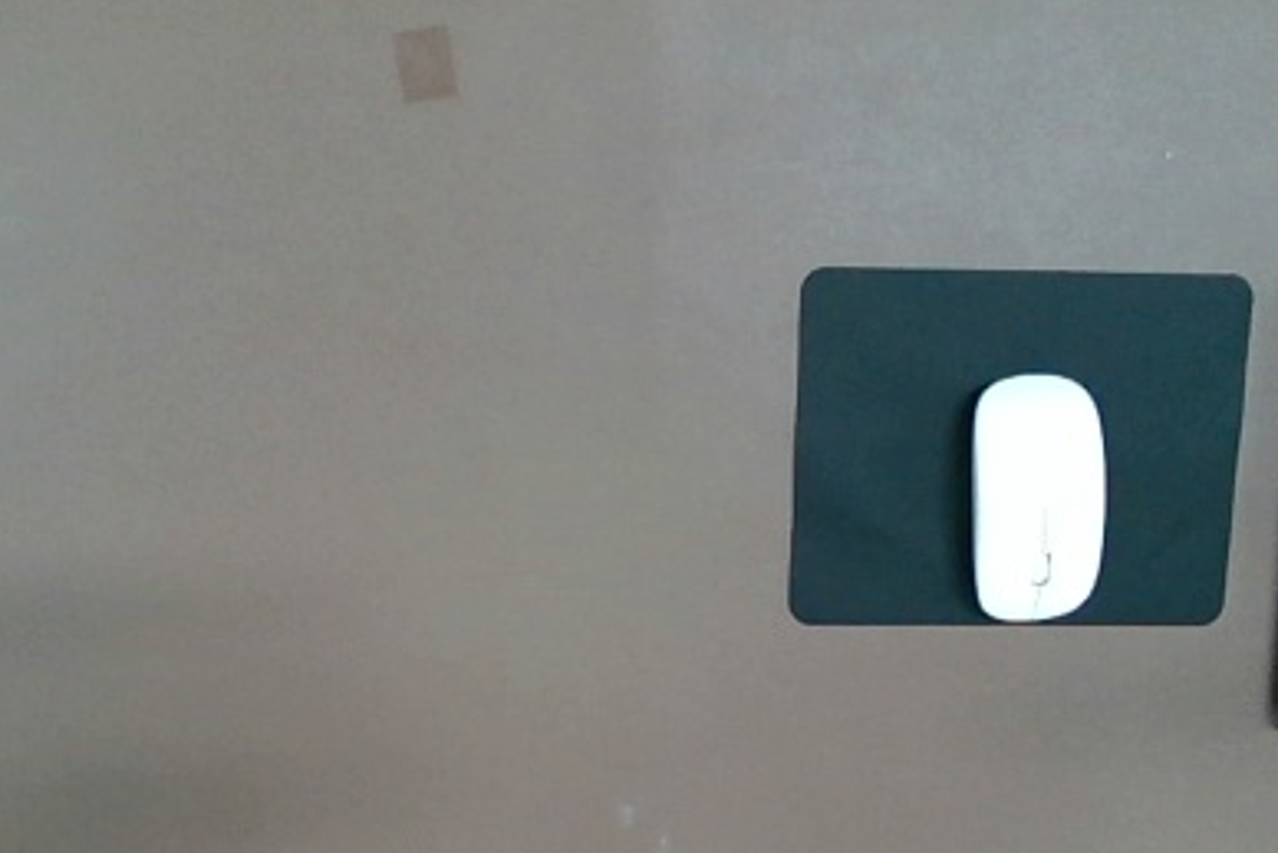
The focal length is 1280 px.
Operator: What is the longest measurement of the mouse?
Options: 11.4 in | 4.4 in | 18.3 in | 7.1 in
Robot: 4.4 in
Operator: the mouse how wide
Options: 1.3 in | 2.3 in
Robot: 2.3 in
